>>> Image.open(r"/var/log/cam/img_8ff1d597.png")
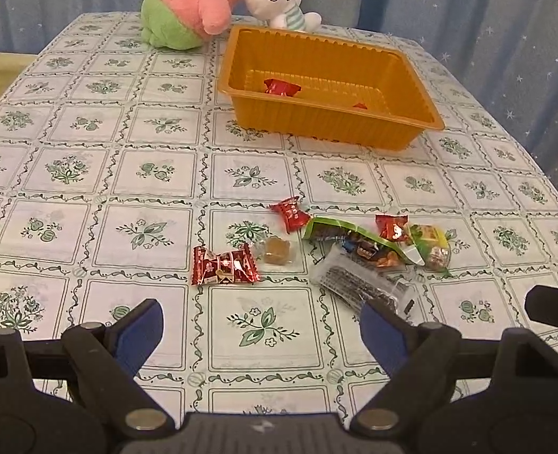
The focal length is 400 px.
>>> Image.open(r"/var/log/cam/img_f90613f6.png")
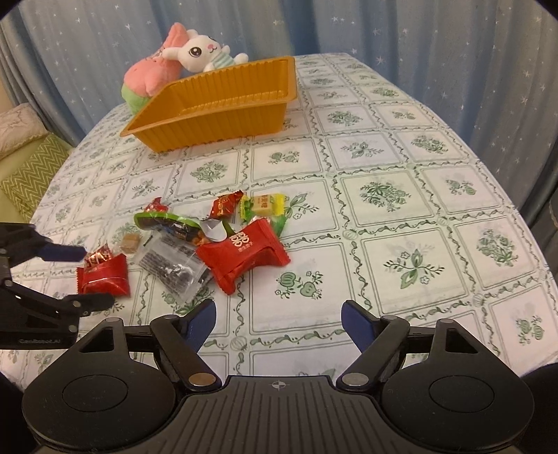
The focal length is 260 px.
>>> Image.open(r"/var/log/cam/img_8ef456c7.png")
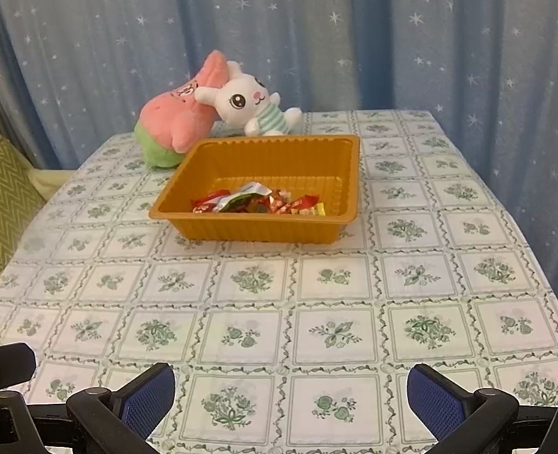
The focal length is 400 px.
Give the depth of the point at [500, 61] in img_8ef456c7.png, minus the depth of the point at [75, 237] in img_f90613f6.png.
49.1 centimeters
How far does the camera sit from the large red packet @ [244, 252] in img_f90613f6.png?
approximately 20.0 centimeters
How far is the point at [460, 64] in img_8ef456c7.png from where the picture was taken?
approximately 81.8 centimeters
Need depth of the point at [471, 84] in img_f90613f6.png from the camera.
approximately 54.5 centimeters
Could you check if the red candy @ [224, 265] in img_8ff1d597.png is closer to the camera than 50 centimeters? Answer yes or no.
yes
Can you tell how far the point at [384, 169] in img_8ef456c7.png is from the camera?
approximately 65.6 centimeters
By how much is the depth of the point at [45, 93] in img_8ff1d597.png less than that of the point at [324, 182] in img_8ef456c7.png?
17.8 centimeters
